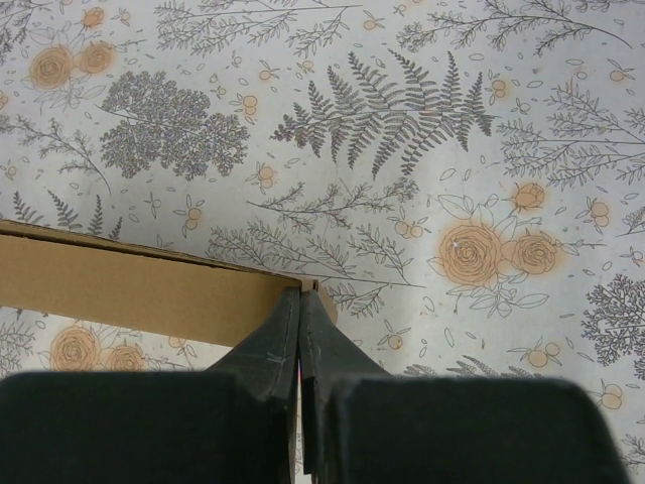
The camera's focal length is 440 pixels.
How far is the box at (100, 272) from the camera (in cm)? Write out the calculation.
True size ≈ 3.3 cm
Opposite edges: (92, 320), (107, 240)
Size in the image = √((107 - 92)² + (320 - 240)²) = 81 px
Depth = focal length × true size / size in the image = 440 × 3.3 / 81 = 17.9 cm
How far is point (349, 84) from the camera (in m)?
0.325
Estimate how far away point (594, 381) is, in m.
0.269
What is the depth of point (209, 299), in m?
0.168
